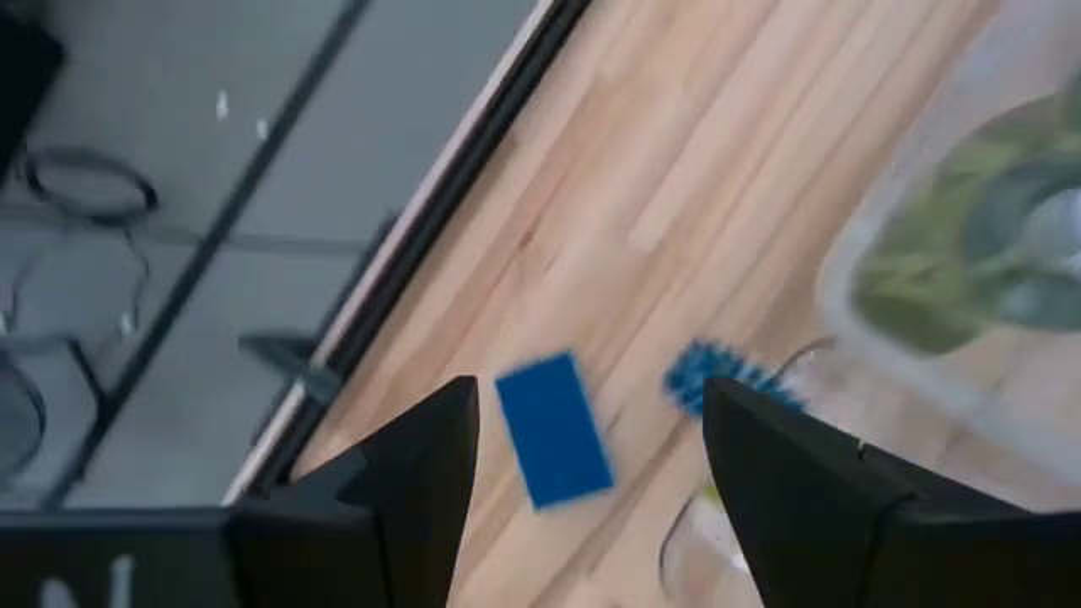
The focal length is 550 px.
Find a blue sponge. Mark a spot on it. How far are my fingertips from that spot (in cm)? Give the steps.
Where the fingertips would meet: pixel (595, 405), depth: about 11.0 cm
Blue sponge: pixel (564, 466), depth: about 40.1 cm
Ahead = object depth - fingertip depth = 40.1 - 11.0 = 29.1 cm
Right of the fingertips: about 0.4 cm
Down from the fingertips: about 9.7 cm
Distance = sqrt(ahead^2 + right^2 + down^2) = sqrt(29.1^2 + 0.4^2 + 9.7^2) = 30.7 cm
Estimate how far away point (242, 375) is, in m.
1.477
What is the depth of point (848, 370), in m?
0.372
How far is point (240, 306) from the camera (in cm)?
149.9
